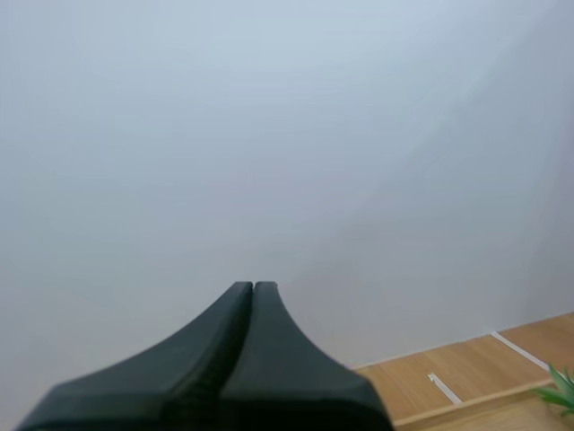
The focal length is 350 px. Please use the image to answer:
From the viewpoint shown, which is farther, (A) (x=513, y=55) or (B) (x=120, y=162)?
(A) (x=513, y=55)

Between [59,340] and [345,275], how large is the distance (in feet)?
1.372

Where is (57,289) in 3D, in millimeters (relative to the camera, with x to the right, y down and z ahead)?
(-316, 101, 462)

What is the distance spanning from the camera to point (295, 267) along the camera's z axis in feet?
1.731

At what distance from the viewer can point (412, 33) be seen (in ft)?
1.622

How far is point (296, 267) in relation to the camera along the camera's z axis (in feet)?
1.731

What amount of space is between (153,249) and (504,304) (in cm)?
60.2

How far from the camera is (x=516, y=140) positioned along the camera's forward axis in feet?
1.854

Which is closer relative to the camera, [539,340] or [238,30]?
[238,30]

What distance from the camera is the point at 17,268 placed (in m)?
0.447

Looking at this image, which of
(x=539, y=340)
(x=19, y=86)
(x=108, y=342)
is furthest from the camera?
(x=539, y=340)

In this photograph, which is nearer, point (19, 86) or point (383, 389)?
point (19, 86)

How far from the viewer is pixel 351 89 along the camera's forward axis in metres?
0.491

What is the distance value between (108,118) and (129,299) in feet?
0.804

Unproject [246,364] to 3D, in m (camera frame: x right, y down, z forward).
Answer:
(-0.009, 0.028, 0.066)

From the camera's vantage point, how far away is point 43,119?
417mm

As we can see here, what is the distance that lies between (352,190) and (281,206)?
0.359ft

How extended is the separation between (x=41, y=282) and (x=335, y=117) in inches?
17.95

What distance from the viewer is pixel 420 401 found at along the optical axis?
19.33 inches

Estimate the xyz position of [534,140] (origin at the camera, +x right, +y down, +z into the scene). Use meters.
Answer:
(0.399, -0.123, 0.572)

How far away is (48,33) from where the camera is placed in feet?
1.318

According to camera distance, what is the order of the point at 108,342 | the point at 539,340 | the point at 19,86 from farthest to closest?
the point at 539,340 > the point at 108,342 > the point at 19,86

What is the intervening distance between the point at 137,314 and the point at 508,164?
0.622 meters
